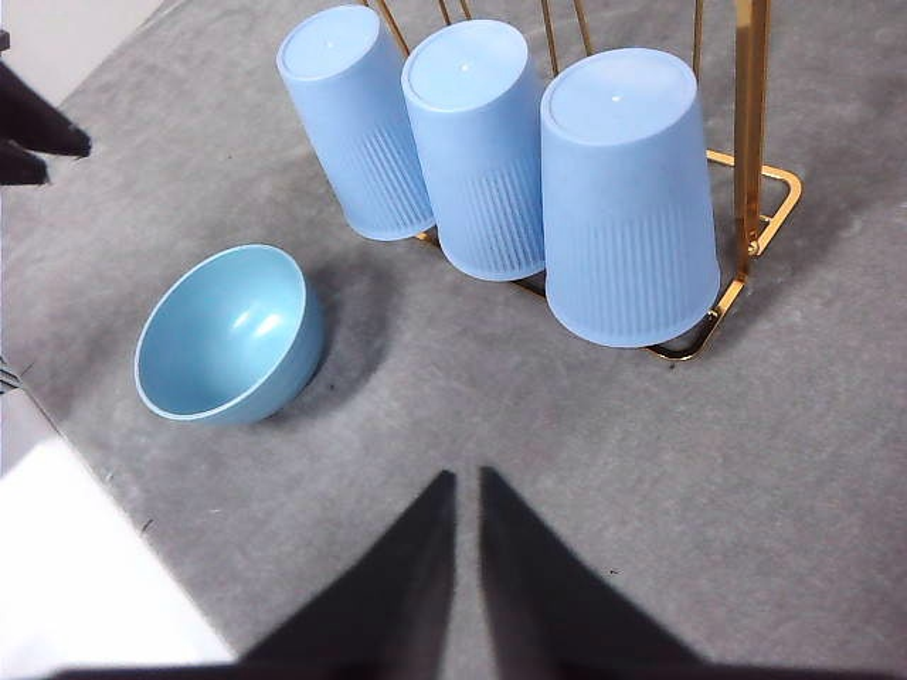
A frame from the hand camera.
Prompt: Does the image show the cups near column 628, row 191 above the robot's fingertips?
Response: Yes

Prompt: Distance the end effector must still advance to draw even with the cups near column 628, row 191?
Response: 0.134 m

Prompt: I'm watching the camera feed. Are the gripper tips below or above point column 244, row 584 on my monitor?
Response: Above

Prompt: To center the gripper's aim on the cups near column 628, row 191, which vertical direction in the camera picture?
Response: Up

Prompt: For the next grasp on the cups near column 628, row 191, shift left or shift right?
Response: Right

